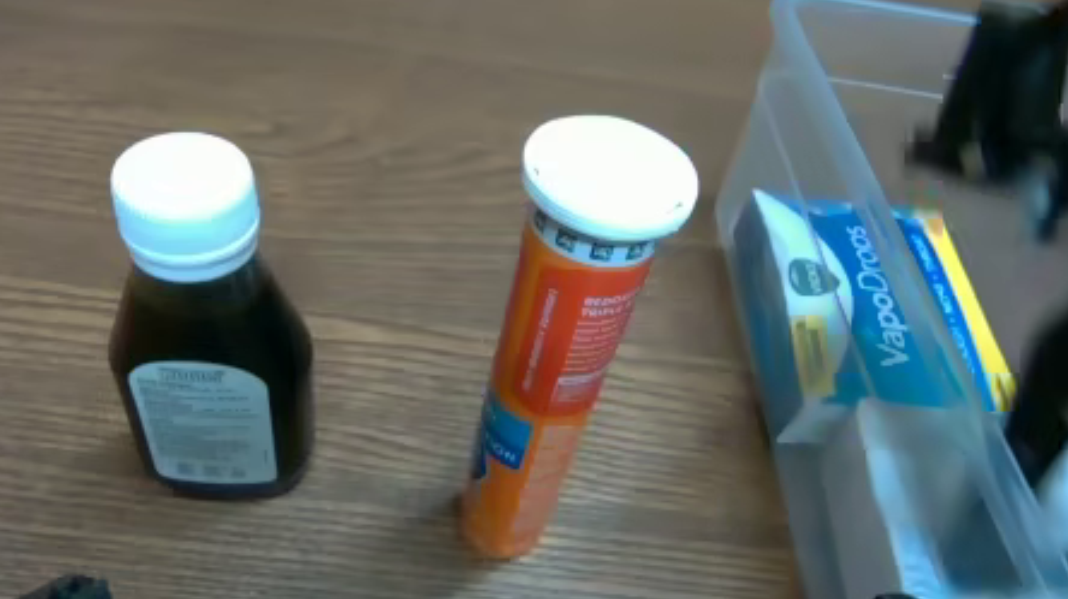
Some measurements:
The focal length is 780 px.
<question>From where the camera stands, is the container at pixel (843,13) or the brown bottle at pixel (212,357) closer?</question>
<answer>the brown bottle</answer>
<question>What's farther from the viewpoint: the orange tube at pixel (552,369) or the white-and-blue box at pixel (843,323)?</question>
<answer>the white-and-blue box</answer>
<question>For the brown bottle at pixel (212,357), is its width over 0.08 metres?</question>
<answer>no</answer>
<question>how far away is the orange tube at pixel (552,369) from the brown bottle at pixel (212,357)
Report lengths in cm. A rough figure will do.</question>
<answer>8 centimetres</answer>
